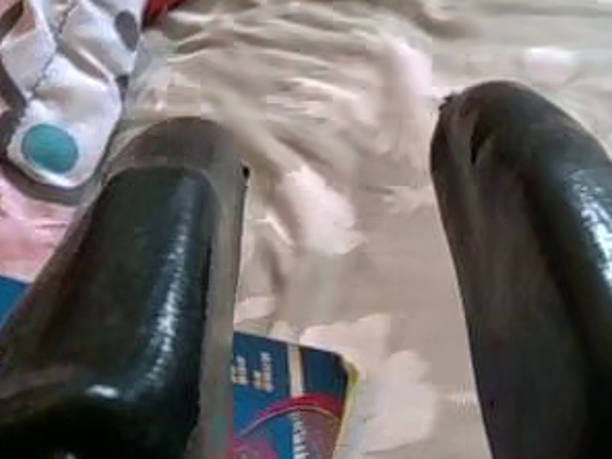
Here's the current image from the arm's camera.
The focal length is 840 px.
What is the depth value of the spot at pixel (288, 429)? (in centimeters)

31.2 centimeters

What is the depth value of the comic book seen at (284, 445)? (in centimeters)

30.9 centimeters

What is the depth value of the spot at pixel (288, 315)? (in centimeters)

36.0 centimeters

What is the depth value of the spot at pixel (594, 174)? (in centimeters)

7.7 centimeters

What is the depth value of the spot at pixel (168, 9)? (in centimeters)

50.7 centimeters

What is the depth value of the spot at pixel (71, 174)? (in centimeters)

41.7 centimeters

